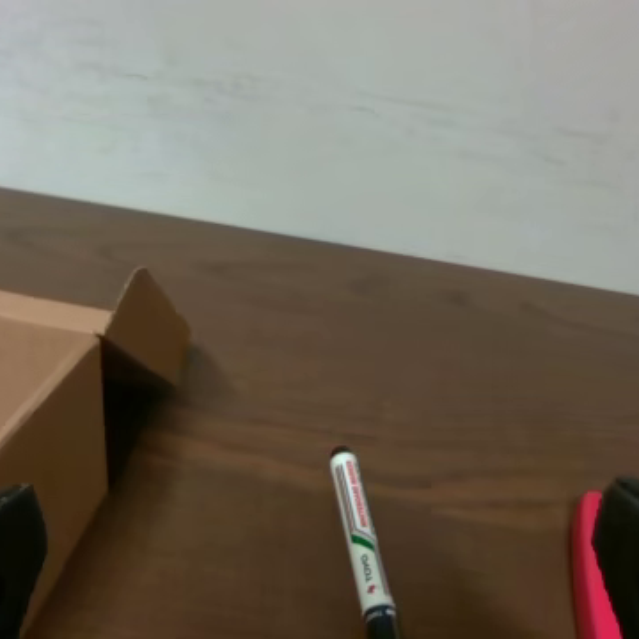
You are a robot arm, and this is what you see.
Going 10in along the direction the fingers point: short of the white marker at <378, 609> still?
no

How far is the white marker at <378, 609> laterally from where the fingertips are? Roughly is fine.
3cm to the right

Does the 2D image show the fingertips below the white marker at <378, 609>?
no

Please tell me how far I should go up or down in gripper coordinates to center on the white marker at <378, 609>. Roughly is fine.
15cm down

